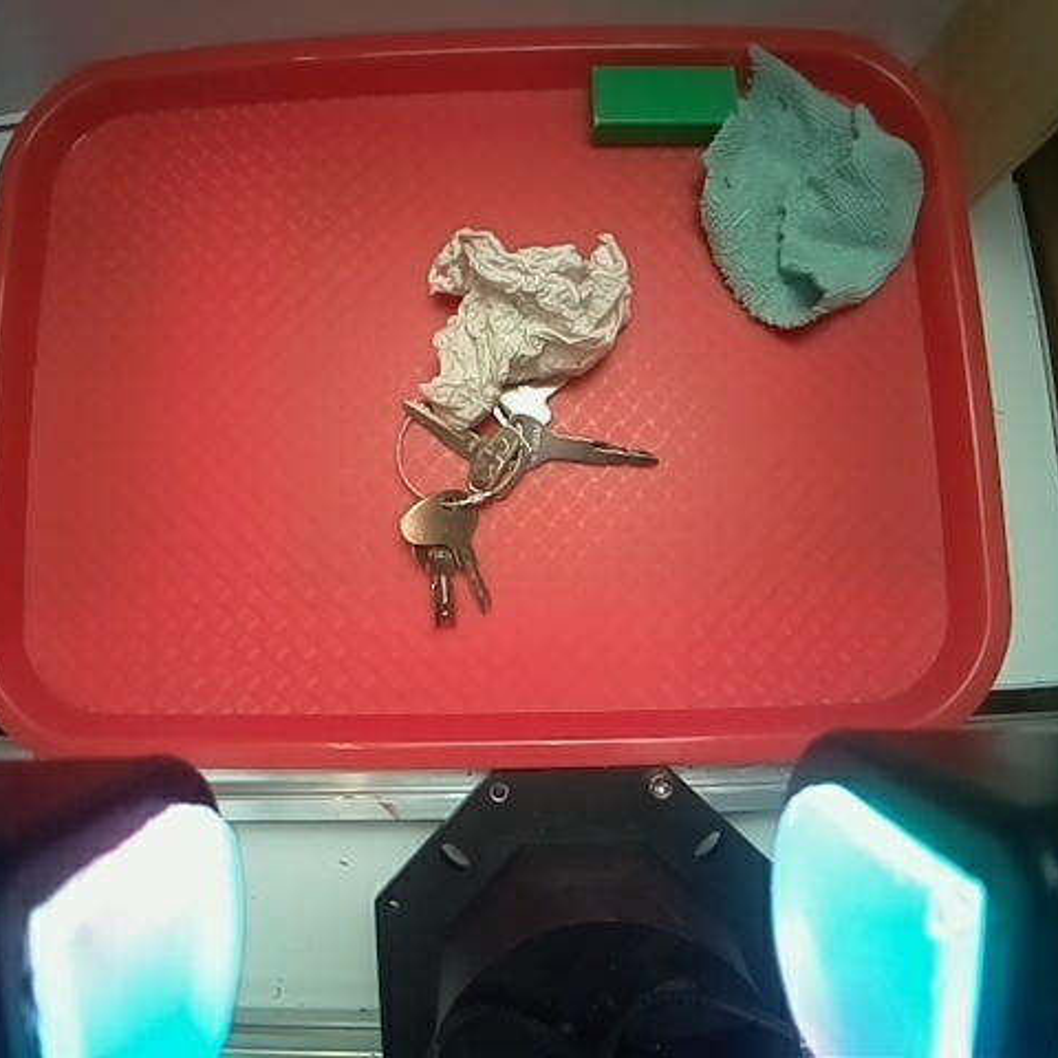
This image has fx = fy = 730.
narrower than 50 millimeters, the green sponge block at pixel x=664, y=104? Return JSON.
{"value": true}
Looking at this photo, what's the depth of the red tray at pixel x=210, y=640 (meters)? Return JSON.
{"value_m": 0.289}
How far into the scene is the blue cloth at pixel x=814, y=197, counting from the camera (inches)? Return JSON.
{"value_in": 11.5}
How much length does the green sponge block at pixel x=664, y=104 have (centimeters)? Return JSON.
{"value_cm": 6.1}
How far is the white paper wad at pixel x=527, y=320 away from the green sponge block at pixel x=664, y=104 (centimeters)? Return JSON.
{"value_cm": 11.9}
